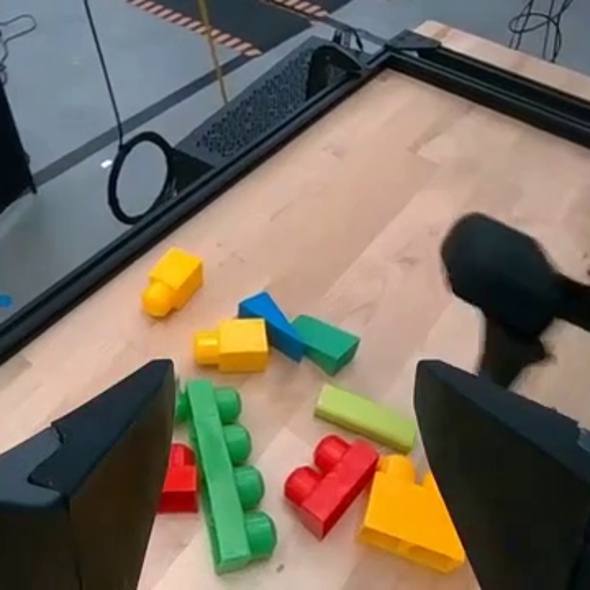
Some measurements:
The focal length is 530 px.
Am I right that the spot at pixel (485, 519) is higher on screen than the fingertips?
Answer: No.
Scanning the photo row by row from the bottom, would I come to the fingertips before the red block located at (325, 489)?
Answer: No.
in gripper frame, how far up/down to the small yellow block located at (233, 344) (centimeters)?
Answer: In the gripper's own frame, the vertical correction needed to align with the small yellow block located at (233, 344) is 11.7 centimetres down.
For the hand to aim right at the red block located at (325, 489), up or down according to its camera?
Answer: It has to go down to point at the red block located at (325, 489).
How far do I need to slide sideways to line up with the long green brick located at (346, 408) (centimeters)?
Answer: Around 6.4 centimetres to the right.
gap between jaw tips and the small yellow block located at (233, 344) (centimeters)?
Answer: 30.3 centimetres in a straight line.
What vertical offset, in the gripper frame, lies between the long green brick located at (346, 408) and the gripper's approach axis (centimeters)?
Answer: 15.7 centimetres down in the wrist view.
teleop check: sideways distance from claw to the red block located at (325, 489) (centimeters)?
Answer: My estimate is 4.0 centimetres to the right.
